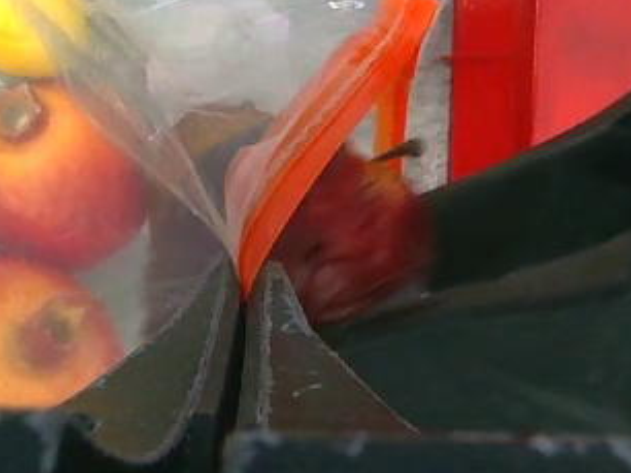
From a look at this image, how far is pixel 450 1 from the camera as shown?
397 millimetres

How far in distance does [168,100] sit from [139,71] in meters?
0.015

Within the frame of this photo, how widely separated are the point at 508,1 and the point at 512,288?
0.241 m

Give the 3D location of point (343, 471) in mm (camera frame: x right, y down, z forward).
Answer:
(1, 9, 33)

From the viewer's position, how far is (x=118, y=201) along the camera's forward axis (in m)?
0.264

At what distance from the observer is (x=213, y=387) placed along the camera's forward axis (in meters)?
0.088

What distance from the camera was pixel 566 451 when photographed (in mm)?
34

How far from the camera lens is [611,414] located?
147mm

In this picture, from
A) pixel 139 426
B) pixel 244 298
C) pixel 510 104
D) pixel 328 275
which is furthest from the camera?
pixel 510 104

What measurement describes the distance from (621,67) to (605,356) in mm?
363

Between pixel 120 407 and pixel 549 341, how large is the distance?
8.8cm

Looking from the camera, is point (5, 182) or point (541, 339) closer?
point (541, 339)

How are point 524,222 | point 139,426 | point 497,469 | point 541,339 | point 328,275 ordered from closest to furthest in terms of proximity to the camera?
point 497,469, point 139,426, point 541,339, point 328,275, point 524,222

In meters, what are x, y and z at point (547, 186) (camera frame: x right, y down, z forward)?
(0.057, -0.012, 0.200)

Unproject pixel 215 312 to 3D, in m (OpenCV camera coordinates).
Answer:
(-0.014, 0.011, 0.113)

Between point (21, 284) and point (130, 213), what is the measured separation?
4.5 centimetres

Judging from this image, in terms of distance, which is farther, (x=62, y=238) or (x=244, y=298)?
(x=62, y=238)

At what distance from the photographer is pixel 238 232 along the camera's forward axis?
12.7 cm

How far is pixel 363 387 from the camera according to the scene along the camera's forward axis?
89 mm

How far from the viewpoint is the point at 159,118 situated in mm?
252

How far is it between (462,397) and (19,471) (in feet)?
0.424

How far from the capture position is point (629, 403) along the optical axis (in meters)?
0.145

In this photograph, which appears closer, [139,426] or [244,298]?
[139,426]
